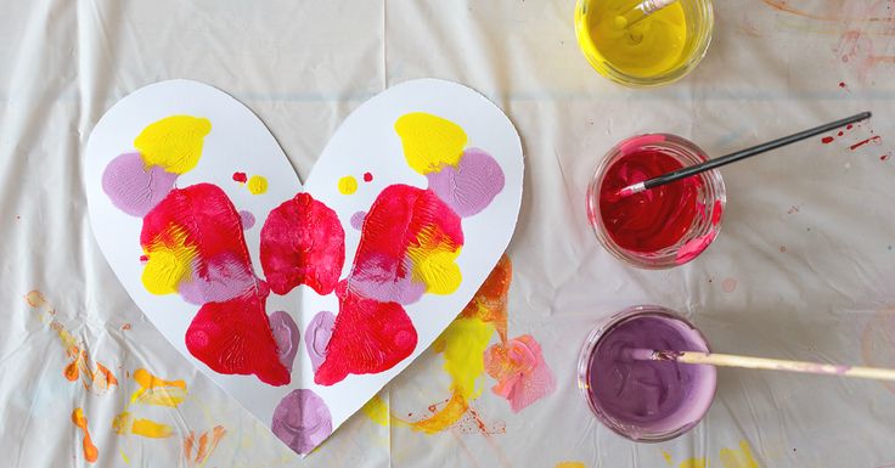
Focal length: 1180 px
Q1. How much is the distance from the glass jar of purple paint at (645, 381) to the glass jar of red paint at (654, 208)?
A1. 84 millimetres

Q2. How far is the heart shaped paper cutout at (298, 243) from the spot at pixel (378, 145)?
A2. 63 millimetres

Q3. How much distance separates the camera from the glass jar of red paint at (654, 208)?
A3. 574 millimetres

